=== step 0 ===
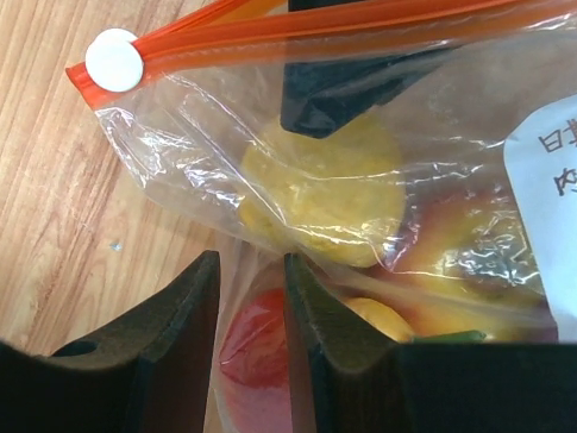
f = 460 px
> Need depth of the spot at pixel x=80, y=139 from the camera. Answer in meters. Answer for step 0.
0.17 m
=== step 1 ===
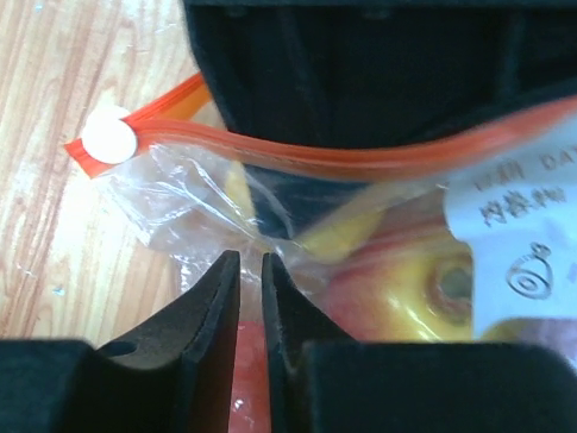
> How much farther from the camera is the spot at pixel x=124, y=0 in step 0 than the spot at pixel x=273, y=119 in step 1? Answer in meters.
0.04 m
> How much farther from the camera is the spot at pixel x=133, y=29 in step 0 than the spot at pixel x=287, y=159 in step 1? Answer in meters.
0.04 m
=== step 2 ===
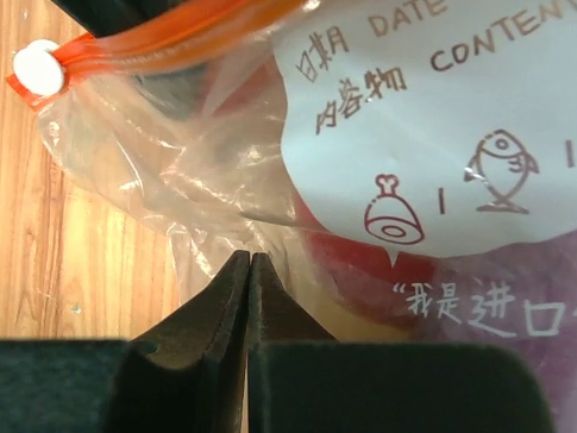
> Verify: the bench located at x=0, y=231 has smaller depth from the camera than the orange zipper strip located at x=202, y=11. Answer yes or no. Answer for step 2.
no
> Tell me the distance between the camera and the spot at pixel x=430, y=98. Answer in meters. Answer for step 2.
0.07 m
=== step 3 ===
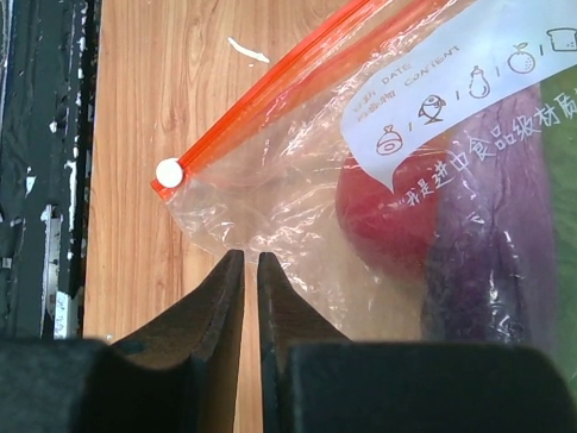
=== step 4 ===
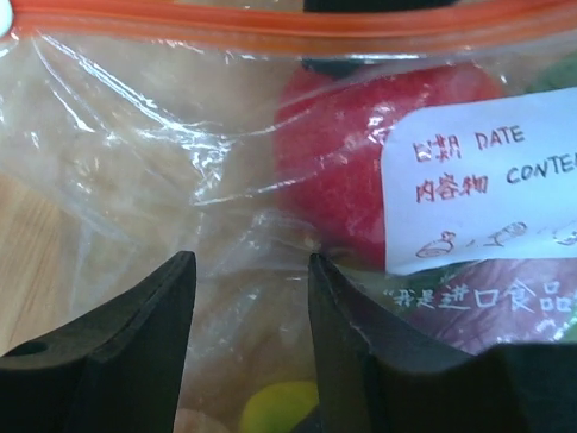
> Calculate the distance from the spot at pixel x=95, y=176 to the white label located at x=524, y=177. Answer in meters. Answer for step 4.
0.14 m
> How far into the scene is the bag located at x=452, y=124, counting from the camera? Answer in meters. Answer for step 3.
0.16 m
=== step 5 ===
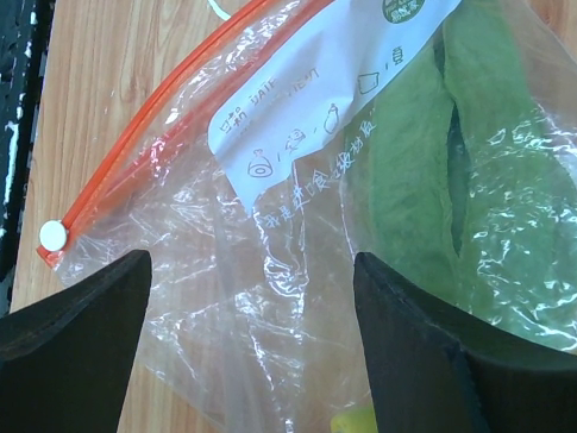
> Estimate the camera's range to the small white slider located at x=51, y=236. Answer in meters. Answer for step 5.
0.23 m
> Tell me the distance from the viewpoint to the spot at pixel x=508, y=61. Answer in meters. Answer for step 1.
0.08 m
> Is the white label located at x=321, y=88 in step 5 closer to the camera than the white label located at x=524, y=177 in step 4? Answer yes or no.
no
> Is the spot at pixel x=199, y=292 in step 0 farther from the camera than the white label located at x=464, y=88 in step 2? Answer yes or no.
yes
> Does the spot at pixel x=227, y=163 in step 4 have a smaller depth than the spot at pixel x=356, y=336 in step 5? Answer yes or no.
yes
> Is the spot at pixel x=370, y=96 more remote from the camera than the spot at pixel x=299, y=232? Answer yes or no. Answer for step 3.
no
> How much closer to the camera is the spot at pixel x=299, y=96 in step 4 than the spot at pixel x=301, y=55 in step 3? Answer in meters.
0.08 m
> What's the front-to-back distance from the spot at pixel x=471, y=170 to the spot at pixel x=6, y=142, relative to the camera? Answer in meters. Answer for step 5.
0.11 m
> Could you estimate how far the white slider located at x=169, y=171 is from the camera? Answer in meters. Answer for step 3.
0.25 m
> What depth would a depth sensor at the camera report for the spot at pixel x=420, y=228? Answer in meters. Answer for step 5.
0.16 m
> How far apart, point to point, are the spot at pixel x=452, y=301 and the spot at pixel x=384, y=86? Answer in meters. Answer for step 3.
0.09 m
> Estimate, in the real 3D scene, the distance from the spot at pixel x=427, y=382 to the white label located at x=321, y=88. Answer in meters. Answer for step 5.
0.13 m
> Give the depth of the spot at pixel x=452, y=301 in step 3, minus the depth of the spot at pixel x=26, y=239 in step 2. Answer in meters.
-0.04 m
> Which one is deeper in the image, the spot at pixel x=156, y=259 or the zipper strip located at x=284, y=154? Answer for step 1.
the spot at pixel x=156, y=259
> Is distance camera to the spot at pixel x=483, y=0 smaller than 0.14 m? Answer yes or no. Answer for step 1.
yes
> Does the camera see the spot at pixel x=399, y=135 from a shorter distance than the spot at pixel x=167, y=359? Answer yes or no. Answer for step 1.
no
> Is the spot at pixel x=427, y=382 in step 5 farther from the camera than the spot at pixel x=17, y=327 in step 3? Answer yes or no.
no
